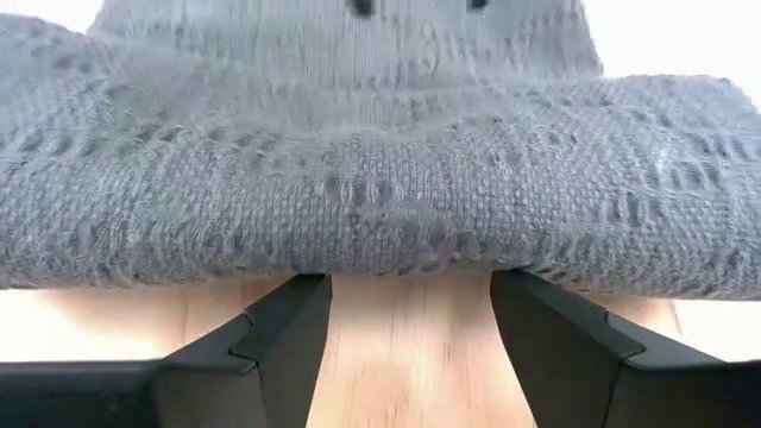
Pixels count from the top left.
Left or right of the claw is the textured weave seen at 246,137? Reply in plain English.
The lateral correction needed for the textured weave seen at 246,137 is to the left.
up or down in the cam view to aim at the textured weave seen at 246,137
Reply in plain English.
To point right at the textured weave seen at 246,137, the image-frame shift for the gripper is up.
